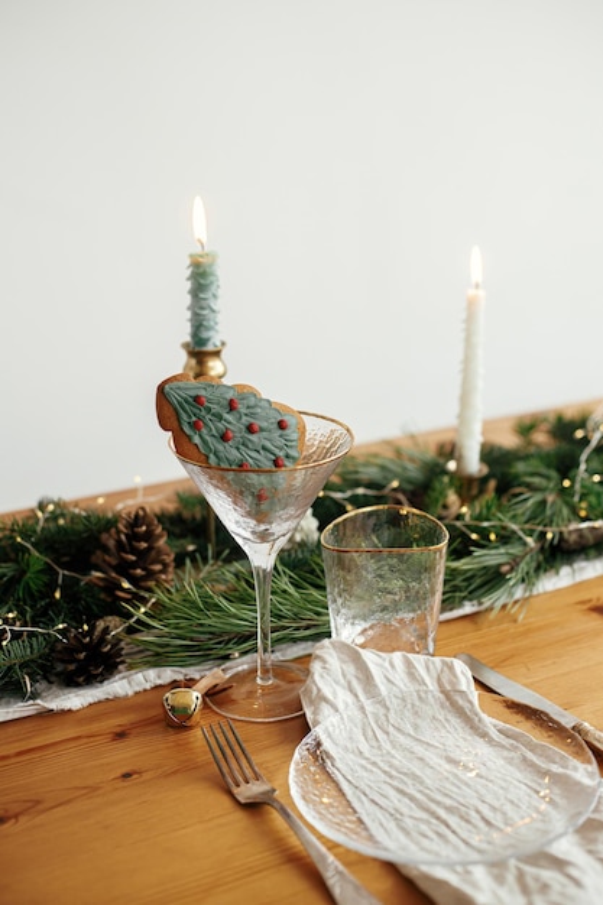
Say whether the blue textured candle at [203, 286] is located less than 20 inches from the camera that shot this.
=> No.
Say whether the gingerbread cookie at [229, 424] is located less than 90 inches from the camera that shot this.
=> Yes.
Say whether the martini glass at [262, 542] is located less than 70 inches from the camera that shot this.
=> Yes.
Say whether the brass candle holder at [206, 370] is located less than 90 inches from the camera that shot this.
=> Yes.
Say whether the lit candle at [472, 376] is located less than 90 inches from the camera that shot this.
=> Yes.
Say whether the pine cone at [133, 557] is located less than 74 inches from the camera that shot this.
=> Yes.
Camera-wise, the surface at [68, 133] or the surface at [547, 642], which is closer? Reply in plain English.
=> Of the surface at [68, 133] and the surface at [547, 642], the one in front from the camera's view is the surface at [547, 642].
